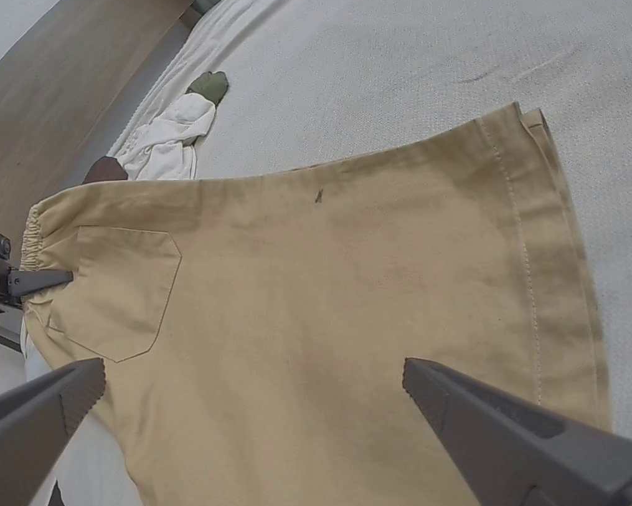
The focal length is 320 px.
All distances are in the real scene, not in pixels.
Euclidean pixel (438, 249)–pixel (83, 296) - 31 centimeters.
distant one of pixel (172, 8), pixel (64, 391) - Pixel (172, 8).
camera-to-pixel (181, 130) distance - 41 centimeters.
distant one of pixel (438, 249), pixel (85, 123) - Pixel (85, 123).
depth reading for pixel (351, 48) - 28 centimeters.
